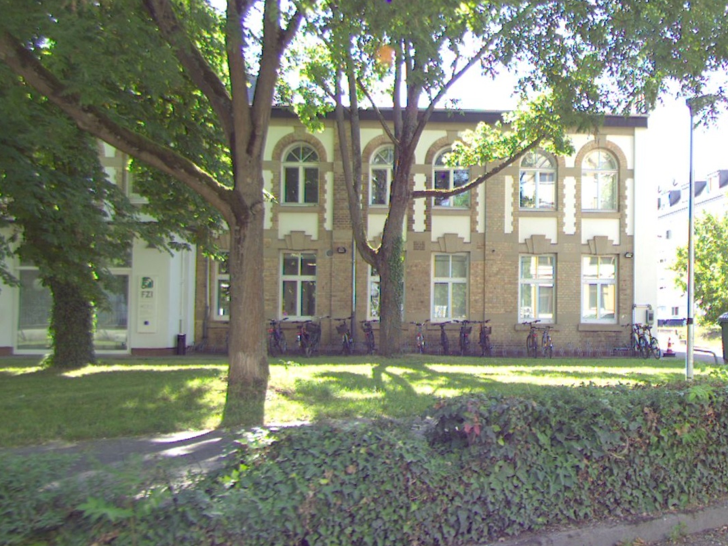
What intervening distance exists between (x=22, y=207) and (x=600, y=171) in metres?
17.4

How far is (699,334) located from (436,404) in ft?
97.0

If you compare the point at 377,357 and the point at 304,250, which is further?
the point at 304,250

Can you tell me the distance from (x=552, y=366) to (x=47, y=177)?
9502 mm

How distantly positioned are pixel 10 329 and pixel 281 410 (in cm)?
1673

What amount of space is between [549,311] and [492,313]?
6.57ft

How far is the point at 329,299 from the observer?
22222mm

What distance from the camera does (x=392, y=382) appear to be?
425 inches

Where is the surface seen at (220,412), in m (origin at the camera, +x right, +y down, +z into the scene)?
(-1.56, 1.50, 7.76)

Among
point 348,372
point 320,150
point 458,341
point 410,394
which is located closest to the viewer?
point 410,394

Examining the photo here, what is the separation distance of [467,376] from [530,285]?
37.5 feet

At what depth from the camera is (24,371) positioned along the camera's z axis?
13.4m

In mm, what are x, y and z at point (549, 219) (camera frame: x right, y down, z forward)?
(6165, -1736, 21677)

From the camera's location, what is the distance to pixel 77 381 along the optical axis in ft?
35.3

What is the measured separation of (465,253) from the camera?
72.5ft

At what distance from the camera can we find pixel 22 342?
2311 cm

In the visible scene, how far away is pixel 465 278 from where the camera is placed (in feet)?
72.5

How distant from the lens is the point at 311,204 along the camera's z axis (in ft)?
74.0

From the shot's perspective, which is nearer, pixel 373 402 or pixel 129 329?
pixel 373 402

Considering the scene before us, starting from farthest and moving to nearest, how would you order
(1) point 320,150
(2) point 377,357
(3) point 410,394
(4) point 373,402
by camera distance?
1. (1) point 320,150
2. (2) point 377,357
3. (3) point 410,394
4. (4) point 373,402

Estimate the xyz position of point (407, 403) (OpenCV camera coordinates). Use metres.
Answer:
(0.55, 1.57, 8.31)

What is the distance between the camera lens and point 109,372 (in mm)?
12242
